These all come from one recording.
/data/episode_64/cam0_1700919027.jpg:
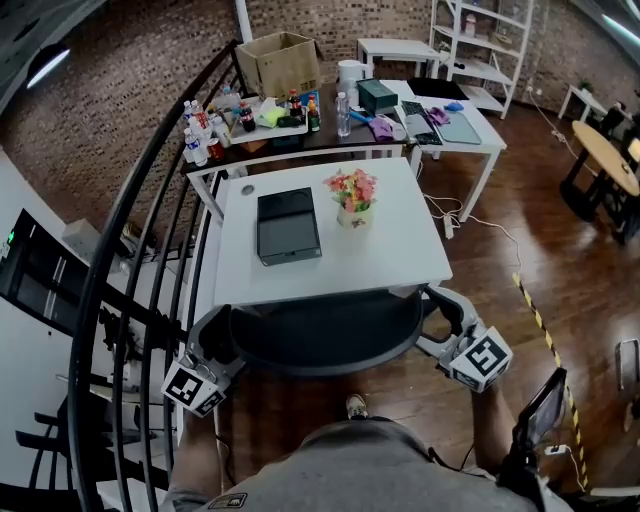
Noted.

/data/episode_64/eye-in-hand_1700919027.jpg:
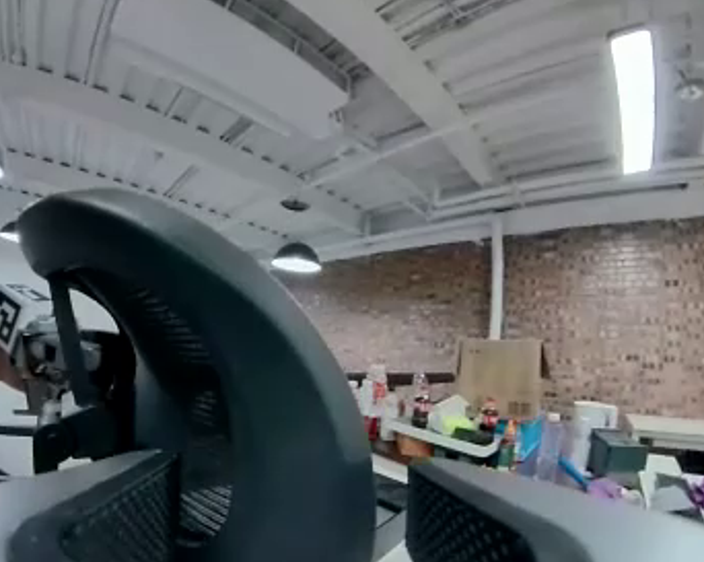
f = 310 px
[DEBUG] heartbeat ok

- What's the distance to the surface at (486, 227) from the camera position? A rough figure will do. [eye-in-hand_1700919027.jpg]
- The surface at (486, 227) sits about 3.2 metres away.
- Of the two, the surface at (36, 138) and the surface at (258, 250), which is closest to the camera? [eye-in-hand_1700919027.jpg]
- The surface at (36, 138) is nearer.
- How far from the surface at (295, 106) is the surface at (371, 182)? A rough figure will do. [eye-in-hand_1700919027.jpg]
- roughly 1.7 metres
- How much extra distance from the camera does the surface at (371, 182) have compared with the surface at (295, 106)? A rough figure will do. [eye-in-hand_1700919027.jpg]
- It's 1.6 metres deeper.
